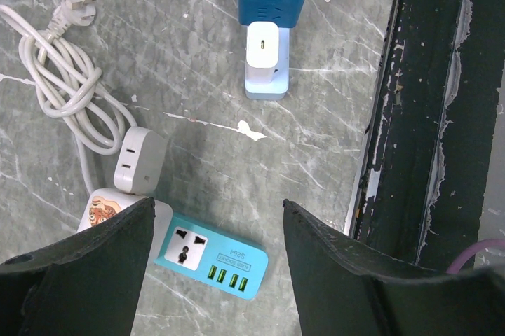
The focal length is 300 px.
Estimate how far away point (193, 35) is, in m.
0.341
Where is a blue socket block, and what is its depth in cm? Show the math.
Position in the image: (207, 255)
Opposite edges: (203, 283), (223, 233)
Apparent size = √((223 - 203)² + (283 - 233)²) = 54 px
Actual size ≈ 5.1 cm
Distance = focal length · actual size / apparent size = 300 · 5.1 / 54 = 28.3 cm
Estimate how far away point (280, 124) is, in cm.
32.9
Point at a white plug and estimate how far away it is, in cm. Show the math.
Position in the image: (263, 31)
Opposite edges: (262, 83), (263, 22)
Apparent size = √((263 - 262)² + (83 - 22)²) = 61 px
Actual size ≈ 5.4 cm
Distance = focal length · actual size / apparent size = 300 · 5.4 / 61 = 26.6 cm
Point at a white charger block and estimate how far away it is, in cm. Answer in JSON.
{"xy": [108, 202], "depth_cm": 23.5}
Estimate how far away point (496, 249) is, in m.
0.305
